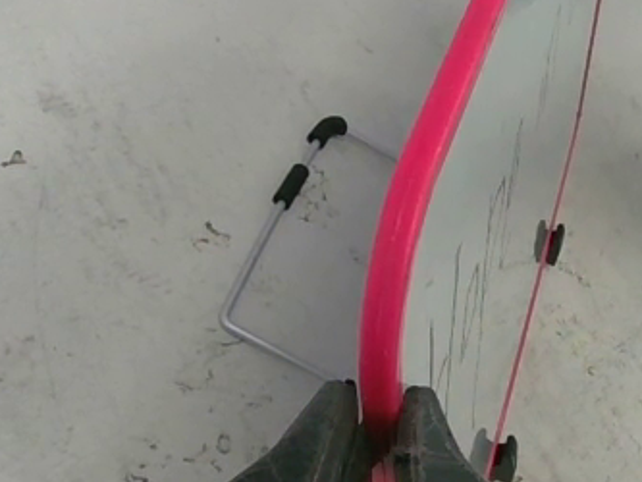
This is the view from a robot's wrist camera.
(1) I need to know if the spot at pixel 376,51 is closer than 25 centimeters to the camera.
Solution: No.
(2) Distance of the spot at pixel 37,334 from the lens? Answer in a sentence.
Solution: From the lens, the spot at pixel 37,334 is about 36.6 centimeters away.
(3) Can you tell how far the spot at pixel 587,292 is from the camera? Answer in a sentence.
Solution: In camera coordinates, the spot at pixel 587,292 has a depth of 53.7 centimeters.
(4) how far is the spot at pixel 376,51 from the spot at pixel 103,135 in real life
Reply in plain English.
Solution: Straight-line distance, the spot at pixel 103,135 to the spot at pixel 376,51: 20.0 centimeters.
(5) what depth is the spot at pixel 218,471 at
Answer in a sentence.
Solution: As far as I can tell, the spot at pixel 218,471 is 37.1 centimeters from the camera.
